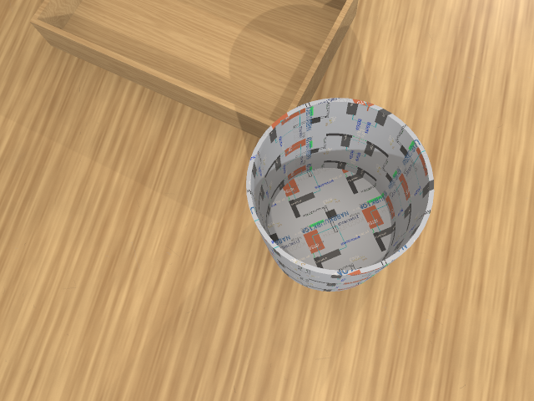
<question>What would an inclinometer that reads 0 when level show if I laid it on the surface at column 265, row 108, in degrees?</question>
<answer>0</answer>
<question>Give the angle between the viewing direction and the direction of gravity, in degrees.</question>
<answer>17</answer>
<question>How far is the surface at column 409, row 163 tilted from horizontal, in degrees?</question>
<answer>90</answer>
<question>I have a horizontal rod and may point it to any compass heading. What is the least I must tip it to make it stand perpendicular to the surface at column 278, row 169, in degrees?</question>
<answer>1</answer>
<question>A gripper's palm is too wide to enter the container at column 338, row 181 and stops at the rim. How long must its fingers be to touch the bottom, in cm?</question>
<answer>13.6</answer>
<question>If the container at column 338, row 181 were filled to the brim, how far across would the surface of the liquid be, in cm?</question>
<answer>12.3</answer>
